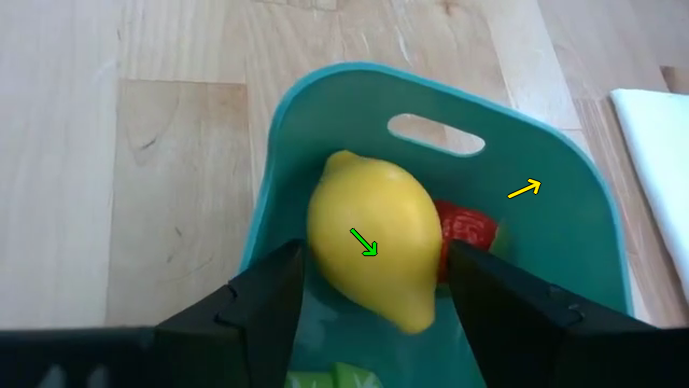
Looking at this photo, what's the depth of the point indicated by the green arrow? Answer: I'd estimate 10.0 centimeters.
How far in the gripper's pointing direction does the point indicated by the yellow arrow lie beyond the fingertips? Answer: 1.3 centimeters more.
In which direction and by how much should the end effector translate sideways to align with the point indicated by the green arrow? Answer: Around 0.2 centimeters to the left.
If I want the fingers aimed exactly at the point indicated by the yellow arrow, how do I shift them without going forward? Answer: The offset is 5.3 centimeters to the right and 2.0 centimeters up.
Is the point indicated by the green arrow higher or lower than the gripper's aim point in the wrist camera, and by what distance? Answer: It's 0.6 centimeters up.
